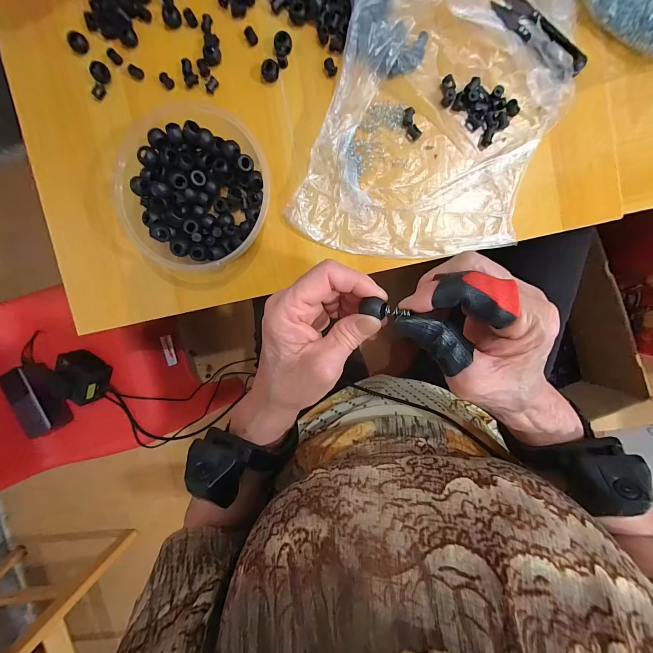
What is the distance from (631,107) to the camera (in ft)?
0.917

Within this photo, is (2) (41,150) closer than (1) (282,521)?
No

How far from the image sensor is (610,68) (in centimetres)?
27.6

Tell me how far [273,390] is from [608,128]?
38.2 centimetres

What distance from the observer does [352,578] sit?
15.1 centimetres

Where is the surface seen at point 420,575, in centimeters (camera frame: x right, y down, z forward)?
(4.6, 12.3, 14.8)

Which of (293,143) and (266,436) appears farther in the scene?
(293,143)

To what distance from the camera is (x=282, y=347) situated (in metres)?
0.186

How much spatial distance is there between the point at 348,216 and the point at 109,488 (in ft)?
5.373

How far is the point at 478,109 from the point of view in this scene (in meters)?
0.284

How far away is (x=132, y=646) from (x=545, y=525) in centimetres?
24.1

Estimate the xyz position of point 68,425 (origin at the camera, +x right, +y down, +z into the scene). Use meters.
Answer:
(-0.500, 0.192, 0.581)

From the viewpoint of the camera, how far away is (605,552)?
0.152 metres

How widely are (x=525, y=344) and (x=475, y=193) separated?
0.654ft

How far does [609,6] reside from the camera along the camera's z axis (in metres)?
0.258

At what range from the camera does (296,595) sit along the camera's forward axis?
148 millimetres

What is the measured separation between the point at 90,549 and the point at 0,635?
27.3 centimetres

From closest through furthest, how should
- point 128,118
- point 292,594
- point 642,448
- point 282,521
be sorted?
point 292,594 → point 282,521 → point 128,118 → point 642,448

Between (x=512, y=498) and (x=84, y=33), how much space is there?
0.555 meters

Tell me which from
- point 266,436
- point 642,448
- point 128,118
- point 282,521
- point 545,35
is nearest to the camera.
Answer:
point 282,521

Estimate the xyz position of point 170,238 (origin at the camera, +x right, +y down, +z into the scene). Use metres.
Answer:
(-0.155, -0.087, 0.296)

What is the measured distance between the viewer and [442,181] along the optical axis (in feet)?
0.980

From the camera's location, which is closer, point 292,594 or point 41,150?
point 292,594
